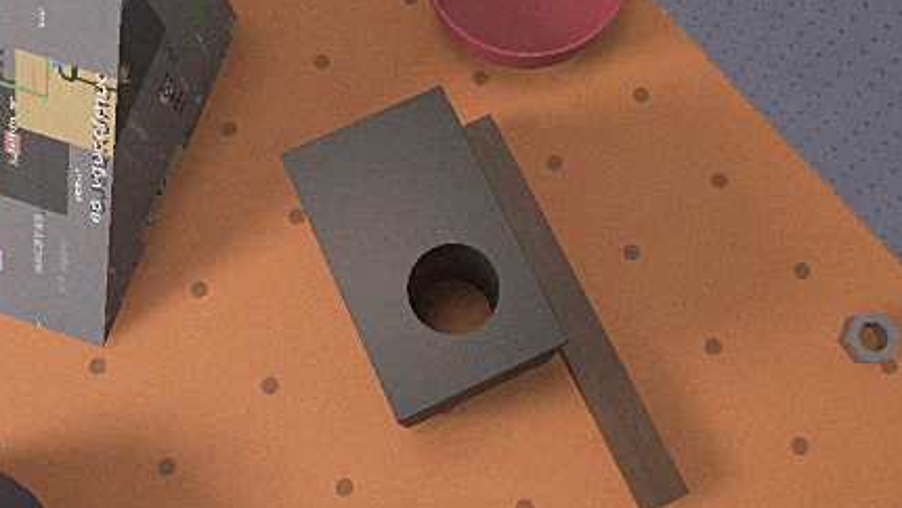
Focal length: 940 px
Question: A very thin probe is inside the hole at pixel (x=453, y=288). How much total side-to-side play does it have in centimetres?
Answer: 3.2 cm

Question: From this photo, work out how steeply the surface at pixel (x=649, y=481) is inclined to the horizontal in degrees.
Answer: 0 deg

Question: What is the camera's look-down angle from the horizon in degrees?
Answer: 78 deg

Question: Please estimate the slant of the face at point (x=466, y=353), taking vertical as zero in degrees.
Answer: 90 deg

